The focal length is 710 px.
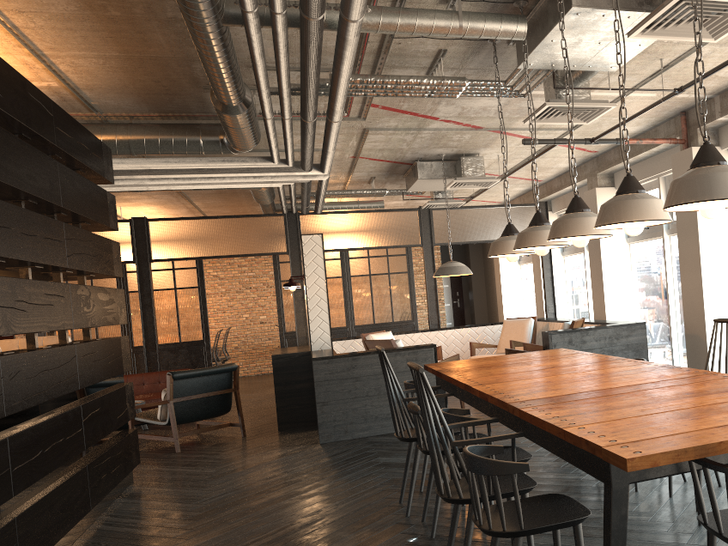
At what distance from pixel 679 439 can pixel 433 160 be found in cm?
784

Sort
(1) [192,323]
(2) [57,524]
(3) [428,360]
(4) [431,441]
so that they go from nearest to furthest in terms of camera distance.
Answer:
(4) [431,441] → (2) [57,524] → (3) [428,360] → (1) [192,323]

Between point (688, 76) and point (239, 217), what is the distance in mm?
7123

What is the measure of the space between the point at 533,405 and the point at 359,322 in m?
9.47

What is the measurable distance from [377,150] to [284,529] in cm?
533

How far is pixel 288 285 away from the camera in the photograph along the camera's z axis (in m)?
8.60

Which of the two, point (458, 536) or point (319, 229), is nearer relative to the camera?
point (458, 536)

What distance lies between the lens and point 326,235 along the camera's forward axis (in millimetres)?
11483

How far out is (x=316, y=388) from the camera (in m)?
7.19

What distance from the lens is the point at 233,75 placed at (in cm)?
504

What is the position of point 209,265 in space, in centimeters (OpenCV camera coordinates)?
(-297, -13, 1607)

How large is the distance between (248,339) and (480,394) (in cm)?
1263

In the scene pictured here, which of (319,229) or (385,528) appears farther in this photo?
(319,229)

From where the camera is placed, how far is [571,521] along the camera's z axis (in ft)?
7.96

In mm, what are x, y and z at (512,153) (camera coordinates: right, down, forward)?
(1894, -1580, 9295)

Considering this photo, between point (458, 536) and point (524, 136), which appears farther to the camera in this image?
point (524, 136)

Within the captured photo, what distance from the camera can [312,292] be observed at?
330 inches

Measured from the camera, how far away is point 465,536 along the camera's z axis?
2.93 metres

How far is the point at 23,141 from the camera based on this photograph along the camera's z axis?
15.4 feet

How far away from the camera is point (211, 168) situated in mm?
7785

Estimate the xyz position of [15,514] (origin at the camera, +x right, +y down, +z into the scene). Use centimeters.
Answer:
(-161, 118, 406)

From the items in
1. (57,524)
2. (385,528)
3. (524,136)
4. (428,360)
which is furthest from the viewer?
(524,136)

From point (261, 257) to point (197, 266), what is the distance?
383cm
